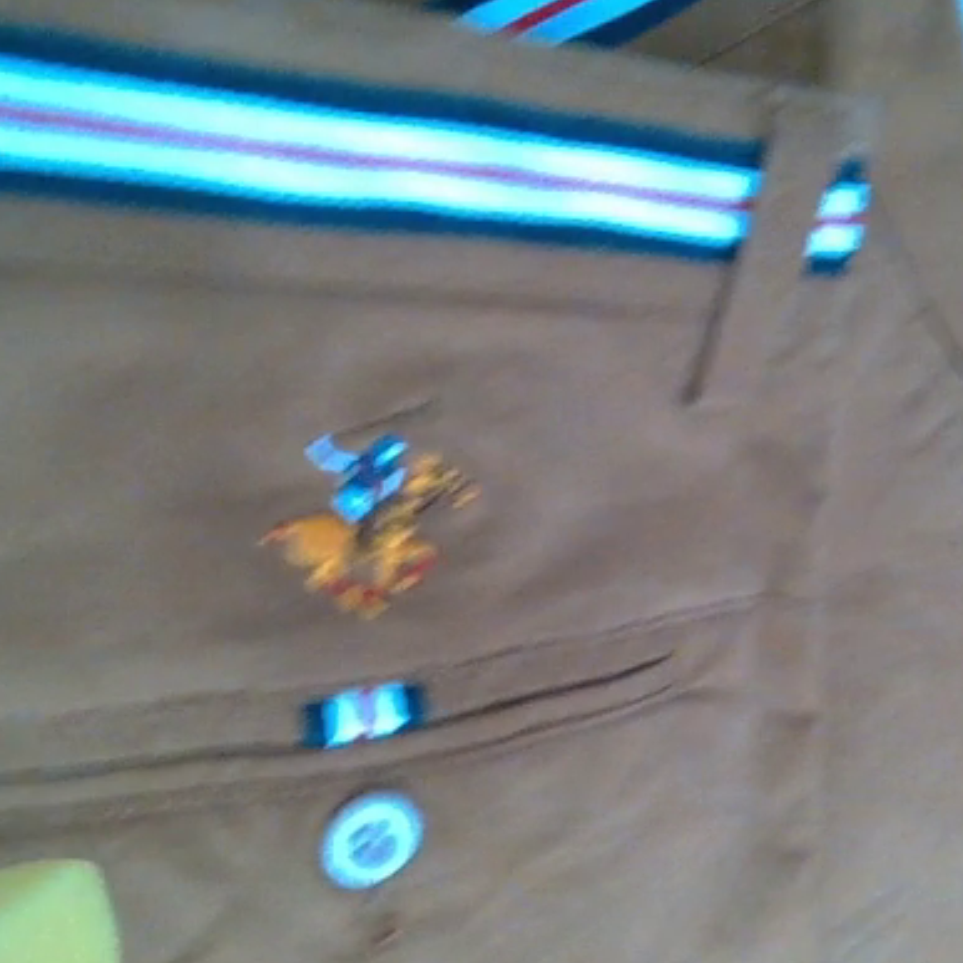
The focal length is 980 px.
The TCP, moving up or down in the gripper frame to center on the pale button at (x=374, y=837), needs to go 4 cm down.
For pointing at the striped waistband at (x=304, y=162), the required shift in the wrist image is up.
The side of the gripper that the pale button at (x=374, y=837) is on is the left.
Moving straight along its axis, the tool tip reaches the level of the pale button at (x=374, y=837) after 5 cm.
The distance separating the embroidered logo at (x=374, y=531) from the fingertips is 8 cm.
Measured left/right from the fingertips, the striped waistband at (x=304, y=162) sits 4 cm to the left.
